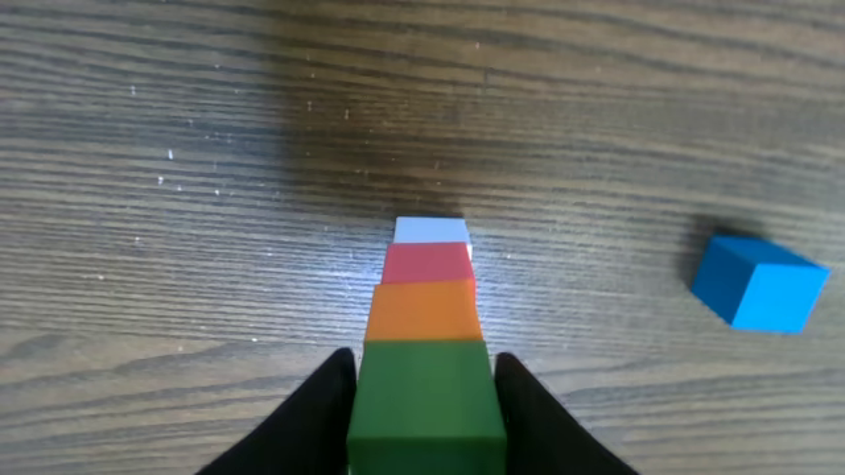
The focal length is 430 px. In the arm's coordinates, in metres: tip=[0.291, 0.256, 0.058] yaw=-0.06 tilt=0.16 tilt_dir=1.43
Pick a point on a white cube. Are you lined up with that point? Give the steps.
White cube: at (432, 231)
Going straight down, the gripper lands at: (421, 257)
Error right in the image ≈ 0.004 m
Error up in the image ≈ 0.016 m
Image right, in the arm's axes = (cos(yaw), sin(yaw)) = (cos(-0.06), sin(-0.06)) = (0.998, -0.060)
Image up, in the arm's axes = (-sin(yaw), cos(yaw)) = (0.060, 0.998)
Move = error right × image right + error up × image up = 0.004 × (0.998, -0.060) + 0.016 × (0.060, 0.998) = (0.005, 0.016) m
New position = tip + move = (0.291, 0.256) + (0.005, 0.016) = (0.296, 0.272) m
Length of the move = √(0.005² + 0.016²) = 0.017 m
Lined up (within 0.02 m)? 0.017 < 0.02, so yes
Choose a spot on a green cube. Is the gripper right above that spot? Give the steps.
Green cube: at (425, 395)
Going straight down, the gripper lands at: (421, 257)
Error right in the image ≈ 0.001 m
Error up in the image ≈ 0.011 m (measured parallel to the ground, though from here the point appears below the landing spot)
Image right, in the arm's axes = (cos(yaw), sin(yaw)) = (cos(-0.06), sin(-0.06)) = (0.998, -0.060)
Image up, in the arm's axes = (-sin(yaw), cos(yaw)) = (0.060, 0.998)
Move = error right × image right + error up × image up = 0.001 × (0.998, -0.060) + 0.011 × (0.060, 0.998) = (0.002, 0.011) m
New position = tip + move = (0.291, 0.256) + (0.002, 0.011) = (0.293, 0.267) m
Length of the move = √(0.002² + 0.011²) = 0.011 m
Lined up (within 0.02 m)? 0.011 < 0.02, so yes
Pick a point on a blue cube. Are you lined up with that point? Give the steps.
Blue cube: at (758, 280)
Going straight down, the gripper lands at: (421, 257)
Error right in the image ≈ 0.115 m
Error up in the image ≈ 0.003 m
Image right, in the arm's axes = (cos(yaw), sin(yaw)) = (cos(-0.06), sin(-0.06)) = (0.998, -0.060)
Image up, in the arm's axes = (-sin(yaw), cos(yaw)) = (0.060, 0.998)
Move = error right × image right + error up × image up = 0.115 × (0.998, -0.060) + 0.003 × (0.060, 0.998) = (0.115, -0.004) m
New position = tip + move = (0.291, 0.256) + (0.115, -0.004) = (0.406, 0.252) m
Length of the move = √(0.115² + (-0.004)²) = 0.115 m
Lined up (within 0.02 m)? 0.115 ≥ 0.02, so no
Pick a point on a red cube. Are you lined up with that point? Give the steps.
Red cube: at (428, 264)
Going straight down, the gripper lands at: (421, 257)
Error right in the image ≈ 0.002 m
Error up in the image ≈ 0.015 m
Image right, in the arm's axes = (cos(yaw), sin(yaw)) = (cos(-0.06), sin(-0.06)) = (0.998, -0.060)
Image up, in the arm's axes = (-sin(yaw), cos(yaw)) = (0.060, 0.998)
Move = error right × image right + error up × image up = 0.002 × (0.998, -0.060) + 0.015 × (0.060, 0.998) = (0.003, 0.015) m
New position = tip + move = (0.291, 0.256) + (0.003, 0.015) = (0.294, 0.271) m
Length of the move = √(0.003² + 0.015²) = 0.015 m
Lined up (within 0.02 m)? 0.015 < 0.02, so yes
